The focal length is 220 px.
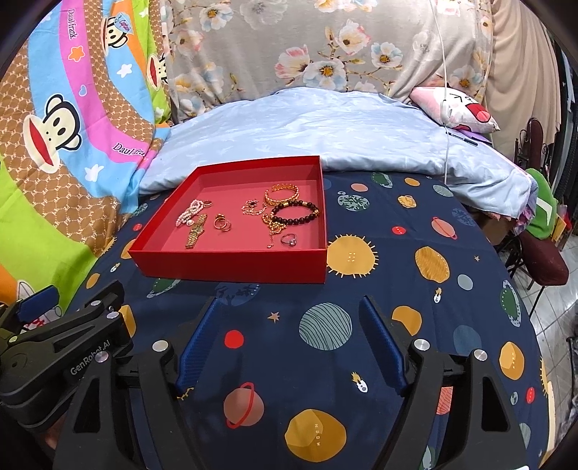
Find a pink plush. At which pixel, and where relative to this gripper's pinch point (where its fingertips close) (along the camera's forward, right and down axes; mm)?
(455,108), offset (497, 704, -612)

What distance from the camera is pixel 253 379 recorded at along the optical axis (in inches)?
6.50

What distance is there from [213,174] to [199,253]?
0.812 feet

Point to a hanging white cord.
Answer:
[446, 90]

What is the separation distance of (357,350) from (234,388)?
0.367 feet

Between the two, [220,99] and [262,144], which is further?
[220,99]

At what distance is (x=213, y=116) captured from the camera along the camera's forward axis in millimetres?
841

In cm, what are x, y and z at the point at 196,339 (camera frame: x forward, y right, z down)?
(7.4, -3.5, 3.6)

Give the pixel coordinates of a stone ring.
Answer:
(289,239)

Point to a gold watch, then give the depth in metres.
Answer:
(195, 230), 0.310 metres

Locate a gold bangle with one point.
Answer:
[282, 193]

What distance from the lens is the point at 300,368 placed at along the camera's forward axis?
17.0 cm

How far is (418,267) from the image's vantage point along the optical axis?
0.766 feet

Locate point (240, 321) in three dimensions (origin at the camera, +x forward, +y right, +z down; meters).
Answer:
(0.206, -0.049, 0.076)

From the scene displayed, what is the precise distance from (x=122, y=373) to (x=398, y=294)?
0.773ft

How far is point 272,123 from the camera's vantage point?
641mm

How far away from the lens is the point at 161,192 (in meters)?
0.454

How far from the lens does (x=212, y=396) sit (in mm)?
152

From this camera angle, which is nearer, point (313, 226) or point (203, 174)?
point (313, 226)

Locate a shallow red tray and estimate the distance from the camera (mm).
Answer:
[231, 265], 221 mm

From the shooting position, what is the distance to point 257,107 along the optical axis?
2.858 ft

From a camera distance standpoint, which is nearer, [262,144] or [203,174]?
[203,174]

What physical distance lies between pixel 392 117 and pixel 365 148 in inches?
18.55
